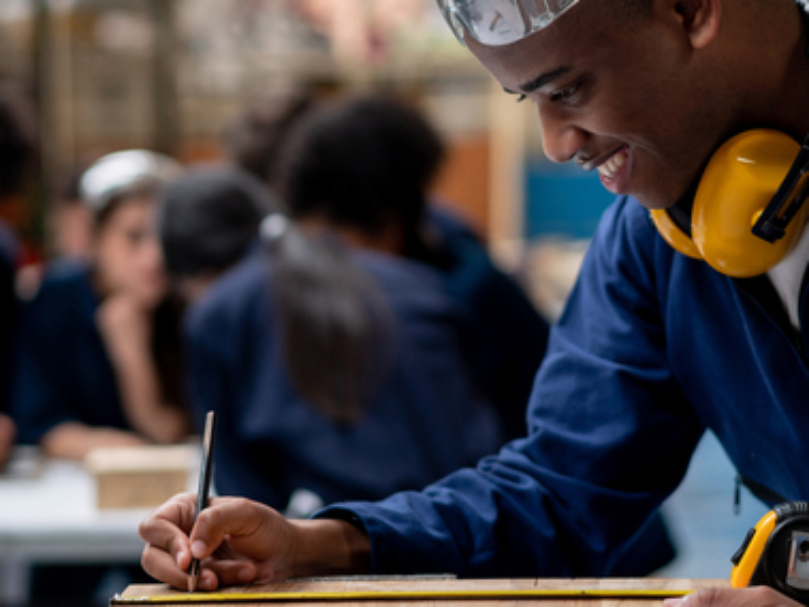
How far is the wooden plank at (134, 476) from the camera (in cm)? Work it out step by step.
Edge pixels: (84, 464), (198, 459)
Actual span ≈ 21.3 cm
Span in the image = √((198 − 84)² + (464 − 459)²) = 114 px
Focal length ≈ 1340 px
Distance = focal length × actual span / span in the image = 1340 × 21.3 / 114 = 250.4 cm
